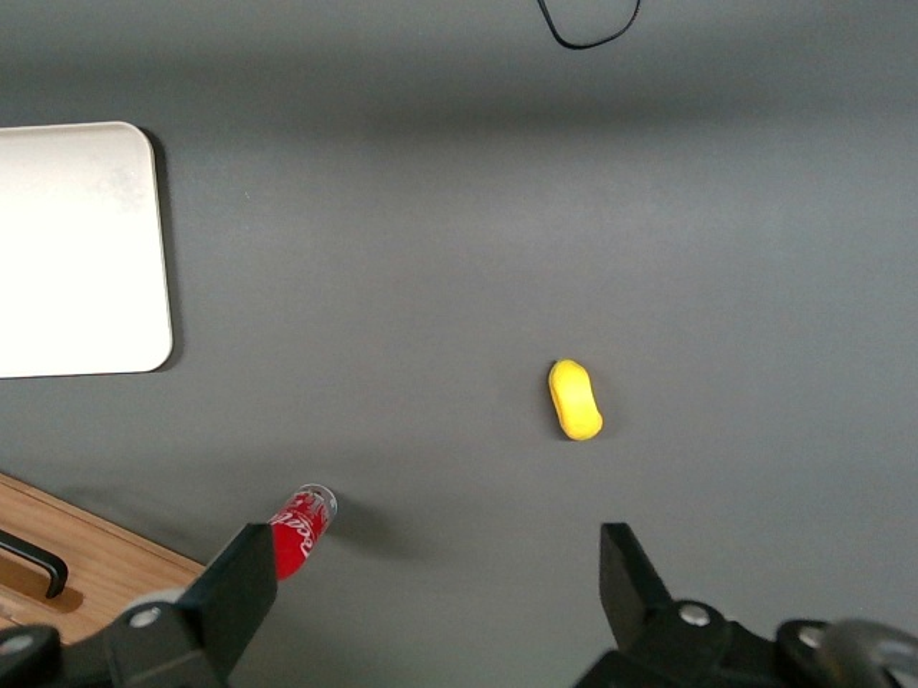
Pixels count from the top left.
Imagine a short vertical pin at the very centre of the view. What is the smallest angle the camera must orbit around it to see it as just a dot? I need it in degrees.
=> 6
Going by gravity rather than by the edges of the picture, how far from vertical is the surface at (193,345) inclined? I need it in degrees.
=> 90
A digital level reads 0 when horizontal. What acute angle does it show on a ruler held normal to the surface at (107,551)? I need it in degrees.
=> 2
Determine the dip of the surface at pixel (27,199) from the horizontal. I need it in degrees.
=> 0
